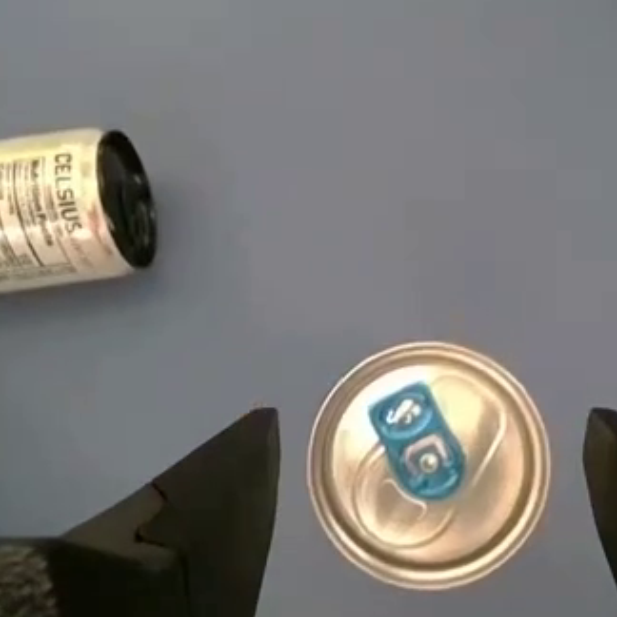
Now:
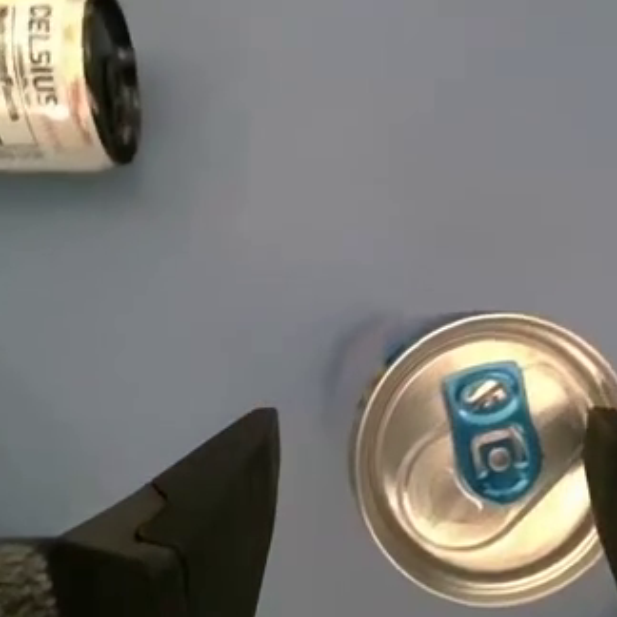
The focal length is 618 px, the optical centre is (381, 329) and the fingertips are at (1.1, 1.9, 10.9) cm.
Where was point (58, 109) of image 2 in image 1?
[82, 232]
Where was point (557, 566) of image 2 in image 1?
[494, 558]
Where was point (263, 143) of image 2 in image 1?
[262, 234]
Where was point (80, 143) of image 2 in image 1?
[103, 256]
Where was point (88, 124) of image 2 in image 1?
[107, 240]
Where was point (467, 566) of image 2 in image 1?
[416, 566]
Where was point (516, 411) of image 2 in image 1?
[432, 423]
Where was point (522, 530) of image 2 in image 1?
[460, 524]
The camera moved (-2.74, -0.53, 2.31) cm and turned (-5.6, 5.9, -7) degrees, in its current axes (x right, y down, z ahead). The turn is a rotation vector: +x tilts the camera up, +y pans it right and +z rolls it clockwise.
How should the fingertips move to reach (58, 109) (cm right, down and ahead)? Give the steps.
Match in image 1: (82, 232)
Lens distortion: small
With the camera's turn undone = (82, 232) rotated by (5.6, -5.9, 7) degrees = (10, 118)
Parallax in x = 10 − 58 = -48 px
Pixels from centre = 10 − 381 = -371 px
Depth = (focal length × move right − pixels from centre × move ahead) / parallax = (618 × (-2.74) − (-371) × 2.31) / (-48) = (-1693.32 − (-857.01)) / (-48) = -836.31 / (-48) = 17.4 cm
Right of the camera = (x − centre x) × depth / focal length = (58 − 381) × 17.4 / 618 = -9.1 cm
Down from the camera = (y − centre y) × depth / focal length = (109 − 329) × 17.4 / 618 = -6.2 cm
Offset = (right, down, depth) − fingertips = (-9.1, -6.2, 17.4) − (1.1, 1.9, 10.9) = (-10.2, -8.1, 6.5) cm
Would closing now pinch that exact spot? no
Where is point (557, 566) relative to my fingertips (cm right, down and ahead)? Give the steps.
Match in image 1: (494, 558)
Lens distortion: small
With the camera's turn undone = (494, 558) rotated by (5.6, -5.9, 7) degrees = (403, 497)
Parallax in x = 403 − 557 = -154 px
Pixels from centre = 403 − 381 = 22 px
Depth = (focal length × move right − pixels from centre × move ahead) / parallax = (618 × (-2.74) − 22 × 2.31) / (-154) = (-1693.32 − 50.82) / (-154) = -1744.14 / (-154) = 11.3 cm
Right of the camera = (x − centre x) × depth / focal length = (557 − 381) × 11.3 / 618 = 3.2 cm
Down from the camera = (y − centre y) × depth / focal length = (566 − 329) × 11.3 / 618 = 4.3 cm
Offset = (right, down, depth) − fingertips = (3.2, 4.3, 11.3) − (1.1, 1.9, 10.9) = (2.1, 2.4, 0.4) cm
Would closing now pinch that exact spot? no
